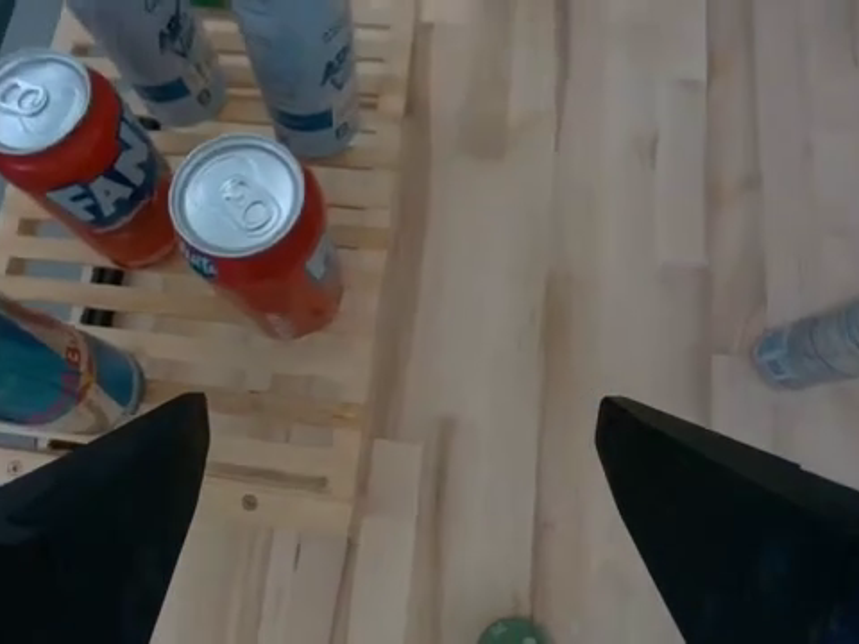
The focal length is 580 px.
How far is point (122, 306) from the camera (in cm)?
35.1
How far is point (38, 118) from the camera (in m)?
0.246
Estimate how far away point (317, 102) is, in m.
0.310
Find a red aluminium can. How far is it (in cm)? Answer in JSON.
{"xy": [68, 149], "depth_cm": 24.6}
